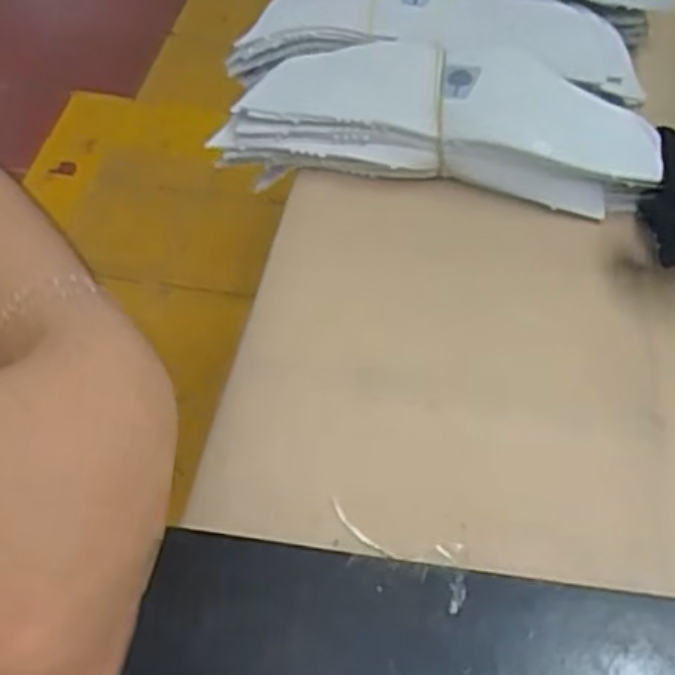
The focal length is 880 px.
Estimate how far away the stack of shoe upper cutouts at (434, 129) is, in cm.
42.5
